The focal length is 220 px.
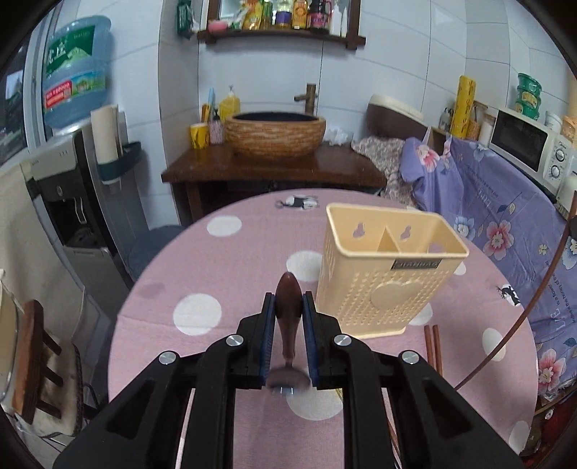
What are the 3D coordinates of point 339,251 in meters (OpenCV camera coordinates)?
(0.037, 0.007, 0.159)

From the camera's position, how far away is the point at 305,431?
167 mm

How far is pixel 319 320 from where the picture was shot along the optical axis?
0.305 feet

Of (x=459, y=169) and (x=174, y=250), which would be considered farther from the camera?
(x=459, y=169)

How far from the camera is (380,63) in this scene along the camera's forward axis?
30.05 inches

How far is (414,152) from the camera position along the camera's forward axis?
0.66 meters

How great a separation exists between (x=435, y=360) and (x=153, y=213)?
1.02 m

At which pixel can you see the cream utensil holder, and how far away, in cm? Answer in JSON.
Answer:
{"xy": [390, 274], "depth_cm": 17.2}

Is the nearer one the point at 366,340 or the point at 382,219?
the point at 382,219

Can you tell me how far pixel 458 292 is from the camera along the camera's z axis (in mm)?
316

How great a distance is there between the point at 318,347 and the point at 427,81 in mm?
1382

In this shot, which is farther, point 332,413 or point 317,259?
point 317,259

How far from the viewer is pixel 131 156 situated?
21.01 inches

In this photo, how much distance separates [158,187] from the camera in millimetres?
743

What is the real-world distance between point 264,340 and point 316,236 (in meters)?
0.35

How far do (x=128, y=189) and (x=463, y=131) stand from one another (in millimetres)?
1553

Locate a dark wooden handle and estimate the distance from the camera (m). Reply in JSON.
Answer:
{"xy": [287, 314], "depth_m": 0.113}

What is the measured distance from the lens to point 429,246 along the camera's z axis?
0.740 ft

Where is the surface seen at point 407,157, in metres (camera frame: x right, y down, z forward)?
(0.427, -0.305, 0.673)
